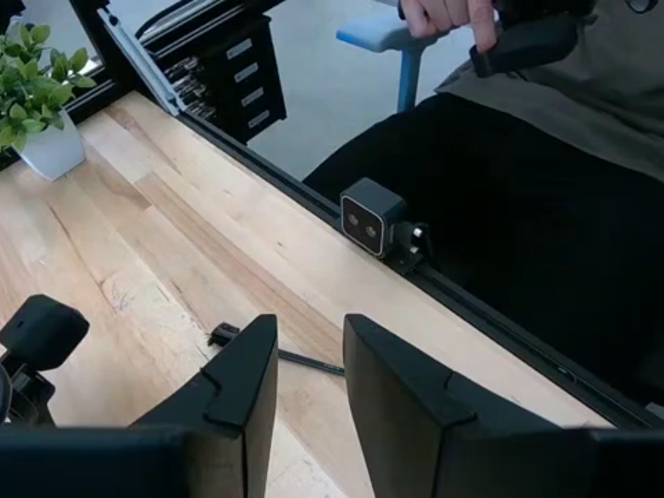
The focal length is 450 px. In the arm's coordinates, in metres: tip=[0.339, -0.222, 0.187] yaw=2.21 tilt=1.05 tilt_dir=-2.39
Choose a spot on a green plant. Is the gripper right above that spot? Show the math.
Green plant: at (0, 109)
Where the gripper would land: below the image
Error right in the image: about -0.293 m
Error up in the image: about 0.324 m
Image right, in the arm's axes = (cos(yaw), sin(yaw)) = (cos(2.21), sin(2.21)) = (-0.597, 0.803)
Image up, in the arm's axes = (-sin(yaw), cos(yaw)) = (-0.803, -0.597)
Move = error right * image right + error up * image up = -0.293 * (-0.597, 0.803) + 0.324 * (-0.803, -0.597) = (-0.085, -0.429) m
Goal = tip + move = (0.339, -0.222) + (-0.085, -0.429) = (0.254, -0.651) m
Length of the move = sqrt((-0.085)^2 + (-0.429)^2) = 0.437 m
Lined up (within 0.02 m)? 0.437 >= 0.02, so no
